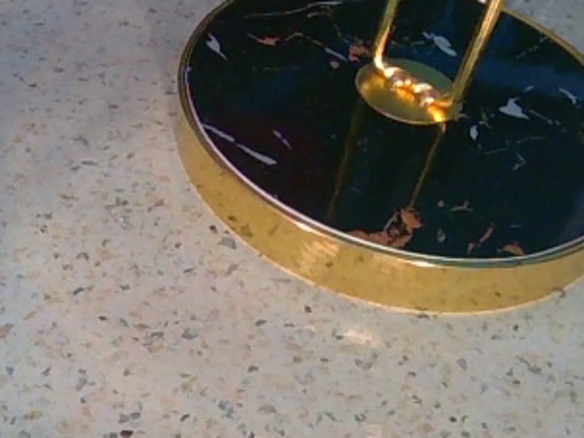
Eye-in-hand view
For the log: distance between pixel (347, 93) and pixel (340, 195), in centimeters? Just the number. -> 5.0
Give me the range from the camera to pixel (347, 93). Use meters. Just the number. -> 0.257
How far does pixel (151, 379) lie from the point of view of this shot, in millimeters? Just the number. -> 190
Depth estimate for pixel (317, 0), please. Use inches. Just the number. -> 11.6
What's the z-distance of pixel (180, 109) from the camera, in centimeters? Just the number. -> 23.9
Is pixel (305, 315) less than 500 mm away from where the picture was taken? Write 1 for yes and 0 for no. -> 1
